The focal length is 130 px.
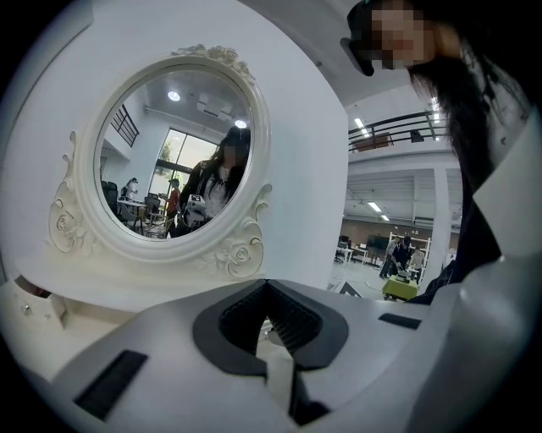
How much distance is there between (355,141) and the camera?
252.2cm

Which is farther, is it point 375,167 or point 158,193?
point 375,167

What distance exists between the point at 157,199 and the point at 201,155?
16.8cm

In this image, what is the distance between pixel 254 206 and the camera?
369mm

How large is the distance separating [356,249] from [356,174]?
3.984m

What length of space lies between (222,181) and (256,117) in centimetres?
23.9

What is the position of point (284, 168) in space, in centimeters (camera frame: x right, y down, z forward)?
(5.5, -17.2, 44.3)

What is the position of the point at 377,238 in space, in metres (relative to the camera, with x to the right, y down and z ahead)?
(4.806, 0.987, 4.682)

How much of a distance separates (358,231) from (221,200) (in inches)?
248.74

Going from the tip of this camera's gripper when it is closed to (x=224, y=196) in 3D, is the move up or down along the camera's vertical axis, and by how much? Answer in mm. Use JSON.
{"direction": "up", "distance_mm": 108}

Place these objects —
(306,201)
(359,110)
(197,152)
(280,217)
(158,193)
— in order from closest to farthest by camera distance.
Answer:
(158,193), (197,152), (280,217), (306,201), (359,110)

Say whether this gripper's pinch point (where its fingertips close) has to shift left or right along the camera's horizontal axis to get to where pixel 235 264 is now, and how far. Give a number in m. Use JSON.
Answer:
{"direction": "left", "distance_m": 0.105}

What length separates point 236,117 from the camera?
1.107 ft

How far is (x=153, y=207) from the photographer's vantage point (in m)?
0.258

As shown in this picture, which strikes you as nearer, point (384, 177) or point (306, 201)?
point (306, 201)

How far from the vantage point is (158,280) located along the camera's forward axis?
241 mm

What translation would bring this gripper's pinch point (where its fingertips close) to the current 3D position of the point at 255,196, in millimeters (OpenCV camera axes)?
(-50, -110, 254)

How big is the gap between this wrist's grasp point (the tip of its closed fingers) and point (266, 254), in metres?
0.334

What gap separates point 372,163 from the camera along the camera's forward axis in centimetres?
210.6

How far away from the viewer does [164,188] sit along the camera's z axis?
10.67 inches

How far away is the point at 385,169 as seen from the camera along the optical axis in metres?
1.862

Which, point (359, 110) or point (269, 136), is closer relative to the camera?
point (269, 136)

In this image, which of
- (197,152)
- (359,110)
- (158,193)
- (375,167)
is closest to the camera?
(158,193)

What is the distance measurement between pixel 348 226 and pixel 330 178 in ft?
18.152

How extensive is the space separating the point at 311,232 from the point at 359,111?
5649mm

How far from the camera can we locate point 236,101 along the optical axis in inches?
12.84

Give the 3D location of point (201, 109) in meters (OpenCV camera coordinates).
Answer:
(-0.201, -0.317, 0.286)
